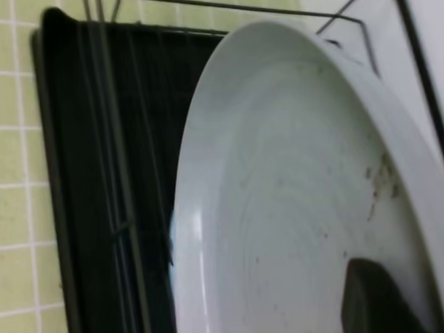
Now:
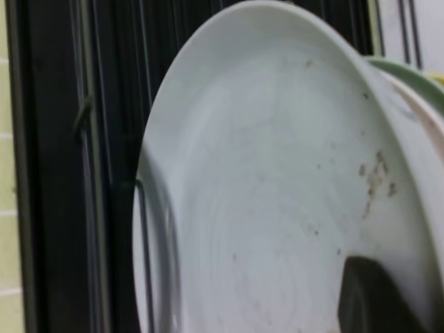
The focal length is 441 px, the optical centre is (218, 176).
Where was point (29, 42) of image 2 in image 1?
[64, 168]
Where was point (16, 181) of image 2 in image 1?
[62, 278]
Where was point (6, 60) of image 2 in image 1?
[46, 183]
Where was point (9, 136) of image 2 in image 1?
[54, 242]
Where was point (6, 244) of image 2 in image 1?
[57, 331]
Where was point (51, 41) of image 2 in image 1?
[81, 165]
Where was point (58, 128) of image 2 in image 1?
[91, 231]
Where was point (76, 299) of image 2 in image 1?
out of view
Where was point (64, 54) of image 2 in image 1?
[91, 174]
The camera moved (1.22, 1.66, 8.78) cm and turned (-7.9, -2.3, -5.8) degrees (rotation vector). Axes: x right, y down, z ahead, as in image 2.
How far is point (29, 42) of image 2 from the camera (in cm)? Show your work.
Same point in image 1: (64, 168)
Lens distortion: small
Without the rotation = (64, 168) rotated by (7.9, 2.3, 5.8) degrees = (86, 92)
Parallax in x = 86 − 29 = 57 px
Pixels from centre = 86 − 218 = -132 px
Depth = (focal length × move right − pixels from centre × move ahead) ÷ parallax = (441 × 1.22 − (-132) × 8.78) ÷ 57 = (538.02 − (-1158.96)) ÷ 57 = 1696.98 ÷ 57 = 29.8 cm
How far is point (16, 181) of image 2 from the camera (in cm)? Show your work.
Same point in image 1: (62, 278)
Lens distortion: small
Without the rotation = (62, 278) rotated by (7.9, 2.3, 5.8) degrees = (78, 200)
Parallax in x = 78 − 16 = 62 px
Pixels from centre = 78 − 218 = -140 px
Depth = (focal length × move right − pixels from centre × move ahead) ÷ parallax = (441 × 1.22 − (-140) × 8.78) ÷ 62 = (538.02 − (-1229.2)) ÷ 62 = 1767.22 ÷ 62 = 28.5 cm
